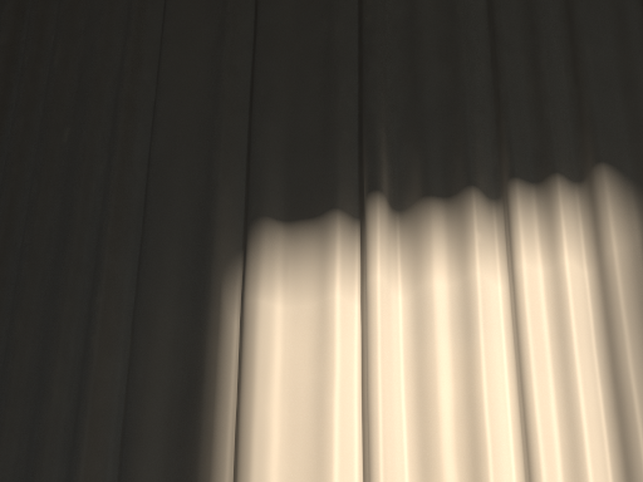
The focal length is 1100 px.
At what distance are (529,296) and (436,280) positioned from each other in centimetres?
43

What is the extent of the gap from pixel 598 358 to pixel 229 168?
6.92 ft

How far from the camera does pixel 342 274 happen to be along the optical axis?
5028 mm

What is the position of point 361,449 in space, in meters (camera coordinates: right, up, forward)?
(0.16, -0.87, 4.57)

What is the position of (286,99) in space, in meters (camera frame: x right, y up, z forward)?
(-0.17, 0.69, 5.71)

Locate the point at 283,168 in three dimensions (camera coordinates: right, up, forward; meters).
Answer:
(-0.18, 0.34, 5.47)

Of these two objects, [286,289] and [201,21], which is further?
[201,21]

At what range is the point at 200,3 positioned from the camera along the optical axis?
6303 millimetres

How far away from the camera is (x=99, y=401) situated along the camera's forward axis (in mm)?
5048

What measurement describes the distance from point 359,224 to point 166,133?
47.5 inches

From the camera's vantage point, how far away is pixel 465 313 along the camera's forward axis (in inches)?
186

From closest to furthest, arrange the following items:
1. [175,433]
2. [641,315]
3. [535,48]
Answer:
1. [641,315]
2. [175,433]
3. [535,48]

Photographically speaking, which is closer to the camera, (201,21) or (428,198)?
(428,198)

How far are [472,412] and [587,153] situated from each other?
1344mm

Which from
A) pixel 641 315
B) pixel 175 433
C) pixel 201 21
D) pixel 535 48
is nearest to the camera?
pixel 641 315

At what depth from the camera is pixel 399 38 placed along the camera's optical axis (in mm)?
5758

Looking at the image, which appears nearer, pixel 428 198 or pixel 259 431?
pixel 259 431

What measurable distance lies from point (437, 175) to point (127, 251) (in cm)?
158

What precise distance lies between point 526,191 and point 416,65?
97cm

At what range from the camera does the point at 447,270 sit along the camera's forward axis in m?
4.89

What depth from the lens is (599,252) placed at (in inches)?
185

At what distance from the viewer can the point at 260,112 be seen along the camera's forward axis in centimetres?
565

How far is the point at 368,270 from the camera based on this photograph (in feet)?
16.2
